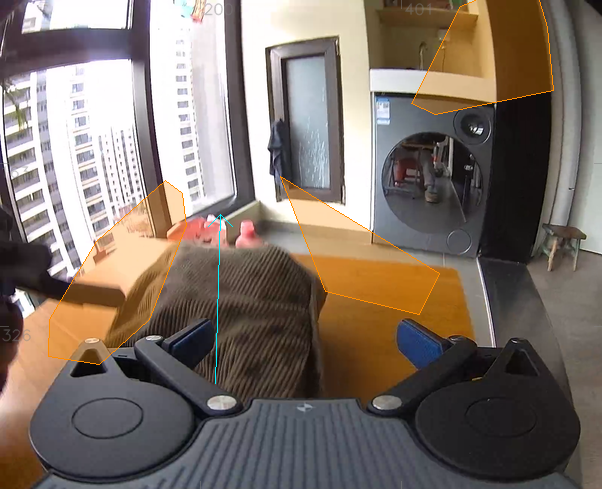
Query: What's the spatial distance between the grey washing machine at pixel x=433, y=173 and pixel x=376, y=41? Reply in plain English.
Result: roughly 0.897 m
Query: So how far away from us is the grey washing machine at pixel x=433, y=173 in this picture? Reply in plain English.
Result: 1.284 m, roughly.
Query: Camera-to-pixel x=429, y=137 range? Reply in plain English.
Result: Around 1.207 m.
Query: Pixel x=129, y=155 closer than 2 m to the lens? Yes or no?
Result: Yes.
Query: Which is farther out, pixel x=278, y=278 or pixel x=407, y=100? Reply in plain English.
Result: Pixel x=407, y=100 is further.
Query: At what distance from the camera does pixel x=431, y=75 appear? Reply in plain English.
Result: Estimated at 1.078 m.
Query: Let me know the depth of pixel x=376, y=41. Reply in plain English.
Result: Approximately 1.277 m.
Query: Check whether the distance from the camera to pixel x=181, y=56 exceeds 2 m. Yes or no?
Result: No.
